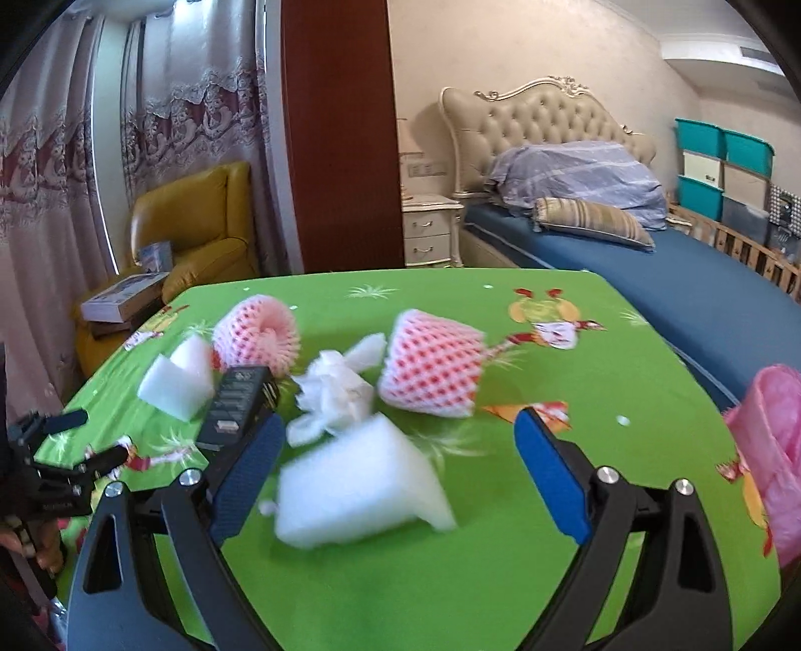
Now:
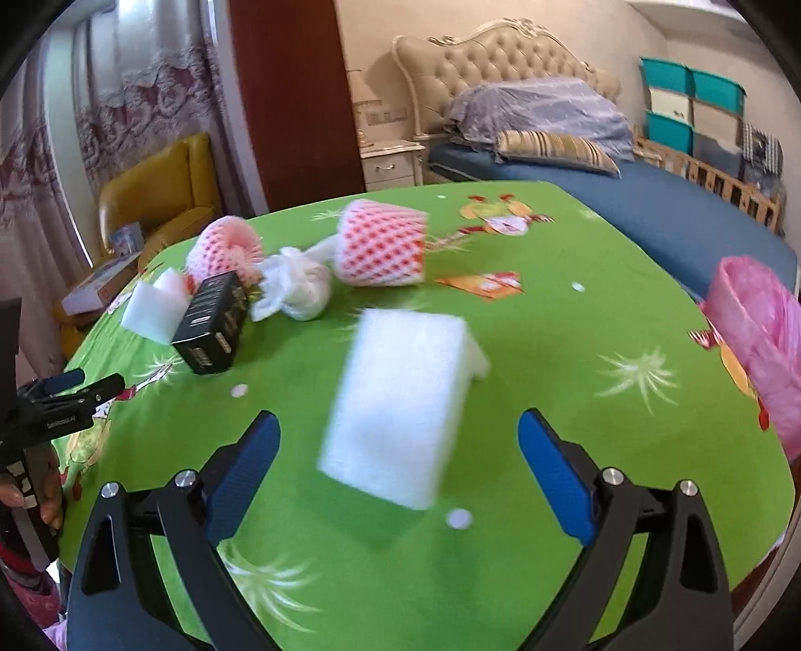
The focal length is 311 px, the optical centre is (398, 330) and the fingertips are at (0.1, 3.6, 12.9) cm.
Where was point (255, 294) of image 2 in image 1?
[285, 386]
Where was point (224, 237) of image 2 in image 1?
[256, 322]
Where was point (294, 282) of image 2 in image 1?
[336, 409]
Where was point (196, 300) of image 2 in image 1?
[223, 395]
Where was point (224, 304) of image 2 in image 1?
[254, 408]
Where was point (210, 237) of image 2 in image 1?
[241, 319]
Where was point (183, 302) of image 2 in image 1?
[207, 383]
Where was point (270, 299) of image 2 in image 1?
[308, 420]
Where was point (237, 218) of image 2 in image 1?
[272, 296]
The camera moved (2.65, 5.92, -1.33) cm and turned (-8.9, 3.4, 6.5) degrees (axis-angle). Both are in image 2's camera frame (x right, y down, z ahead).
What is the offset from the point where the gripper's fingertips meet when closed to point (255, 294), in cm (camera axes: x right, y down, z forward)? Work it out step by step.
Same point in image 1: (285, 386)
Lens distortion: too large to triangulate
Depth ≈ 29.0 cm
Right of the camera ≈ -14.6 cm
Down from the camera ≈ -3.7 cm
Offset = (right, down, depth) - fingertips = (-14.6, -3.7, 29.0) - (0.1, 3.6, 12.9) = (-14.7, -7.3, 16.1) cm
Between the fingers? no
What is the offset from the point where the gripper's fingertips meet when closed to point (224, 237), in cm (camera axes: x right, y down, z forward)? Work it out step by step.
Same point in image 1: (256, 322)
Lens distortion: too large to triangulate
Depth ≈ 25.5 cm
Right of the camera ≈ -16.8 cm
Down from the camera ≈ -8.9 cm
Offset = (right, down, depth) - fingertips = (-16.8, -8.9, 25.5) - (0.1, 3.6, 12.9) = (-16.9, -12.5, 12.6) cm
Between the fingers? no
